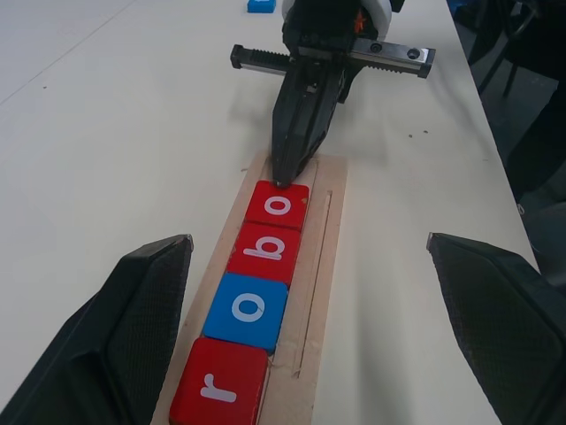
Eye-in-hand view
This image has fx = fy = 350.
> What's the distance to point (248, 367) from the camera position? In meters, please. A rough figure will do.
That's 0.13 m.
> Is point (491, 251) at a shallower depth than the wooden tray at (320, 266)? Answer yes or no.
yes
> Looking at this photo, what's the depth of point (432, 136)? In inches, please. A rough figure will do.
I'd estimate 10 in.
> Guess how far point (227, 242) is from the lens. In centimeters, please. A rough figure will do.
Somewhere near 17 cm.
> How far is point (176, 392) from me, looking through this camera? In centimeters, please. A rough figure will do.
Maybe 12 cm.
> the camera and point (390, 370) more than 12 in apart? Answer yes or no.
no
